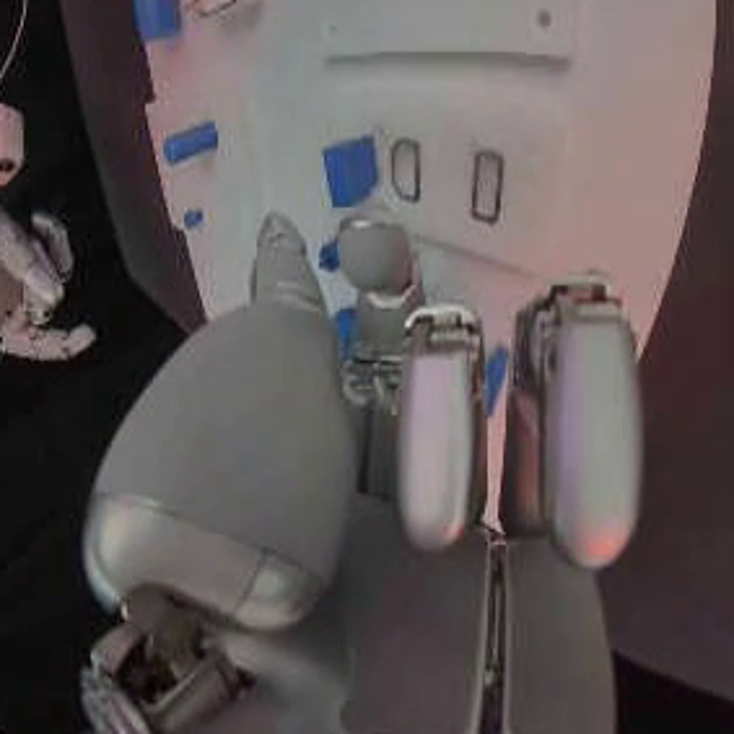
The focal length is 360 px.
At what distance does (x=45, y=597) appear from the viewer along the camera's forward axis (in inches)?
16.84

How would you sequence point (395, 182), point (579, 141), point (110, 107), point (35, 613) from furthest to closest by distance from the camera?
point (35, 613)
point (110, 107)
point (395, 182)
point (579, 141)

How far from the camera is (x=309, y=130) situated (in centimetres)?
16.0

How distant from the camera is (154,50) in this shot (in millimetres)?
190

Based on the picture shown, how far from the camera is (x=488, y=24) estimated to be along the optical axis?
3.73 inches

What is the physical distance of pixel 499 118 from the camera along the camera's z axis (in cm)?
11.4

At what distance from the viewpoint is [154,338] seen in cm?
91.7

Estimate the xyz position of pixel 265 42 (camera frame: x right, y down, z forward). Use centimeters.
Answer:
(-4.9, -13.6, 14.6)

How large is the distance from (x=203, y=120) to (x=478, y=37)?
187 millimetres

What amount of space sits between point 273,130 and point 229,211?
0.243 ft

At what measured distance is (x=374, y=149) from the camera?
145 millimetres

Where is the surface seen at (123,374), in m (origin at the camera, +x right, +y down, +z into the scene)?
(-0.668, 0.041, 0.826)

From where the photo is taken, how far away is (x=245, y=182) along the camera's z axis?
0.664 ft

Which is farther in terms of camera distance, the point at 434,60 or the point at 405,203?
the point at 405,203

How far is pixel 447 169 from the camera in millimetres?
133

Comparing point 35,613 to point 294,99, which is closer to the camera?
point 294,99

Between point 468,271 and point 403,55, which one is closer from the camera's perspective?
point 403,55

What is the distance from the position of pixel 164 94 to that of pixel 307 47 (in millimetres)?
154

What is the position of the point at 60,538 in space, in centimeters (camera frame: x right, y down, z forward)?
(-58.6, 31.3, 51.0)

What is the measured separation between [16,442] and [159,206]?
84.6 centimetres

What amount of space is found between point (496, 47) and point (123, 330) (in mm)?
1104

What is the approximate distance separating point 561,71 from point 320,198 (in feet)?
0.416

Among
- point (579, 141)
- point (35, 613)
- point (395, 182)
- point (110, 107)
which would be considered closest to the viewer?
point (579, 141)
